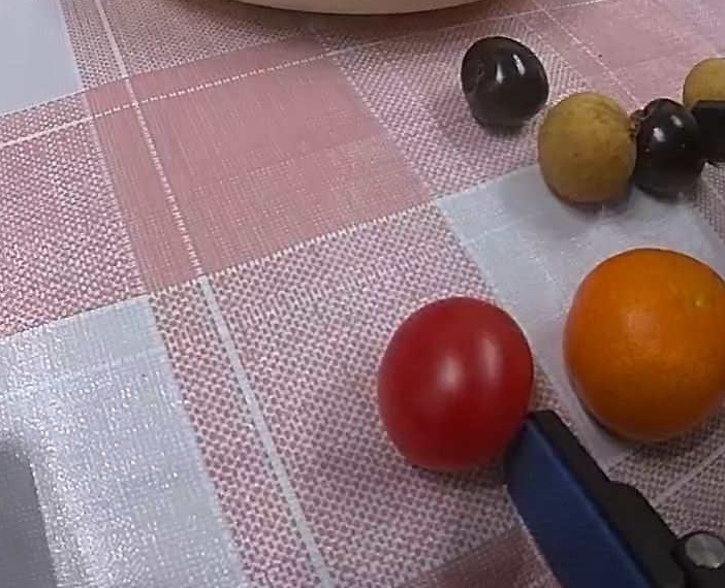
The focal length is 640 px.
Input: In this picture, how far from the camera is the red tomato @ (454, 382) in millimetres?
Output: ~104 millimetres.
Input: Depth estimate for the spot at pixel (160, 467), please. Give it in millimetres.
Output: ~114 millimetres.
Input: quick q: the spot at pixel (71, 488) under 200 millimetres from the cam?
Output: Yes.
Input: If you measured straight from the spot at pixel (160, 467) to the red tomato @ (454, 382) with a ruler, what would you get in millimetres?
Output: ~57 millimetres.
